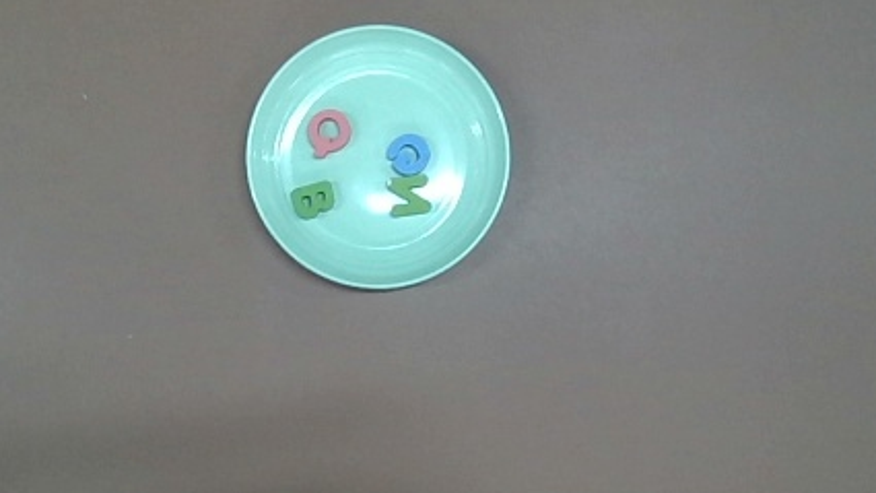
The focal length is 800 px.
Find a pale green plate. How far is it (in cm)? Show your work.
Position in the image: (378, 137)
Edge pixels: (284, 250), (470, 64)
Size in pixels = sqrt((470 - 284)**2 + (250 - 64)**2) = 263 px
True size ~ 19.8 cm
Distance from the camera = focal length * true size / size in pixels = 800 * 19.8 / 263 = 60.2 cm
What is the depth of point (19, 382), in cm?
62.2
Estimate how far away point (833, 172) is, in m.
0.623
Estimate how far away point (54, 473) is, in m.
0.622
